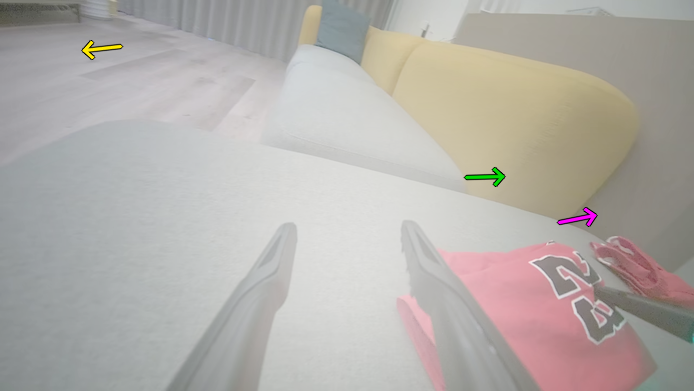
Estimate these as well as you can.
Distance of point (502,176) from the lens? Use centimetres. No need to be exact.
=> 70
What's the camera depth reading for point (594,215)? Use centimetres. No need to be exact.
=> 73
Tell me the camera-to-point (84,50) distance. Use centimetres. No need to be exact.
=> 154
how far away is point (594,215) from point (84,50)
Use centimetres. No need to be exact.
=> 267
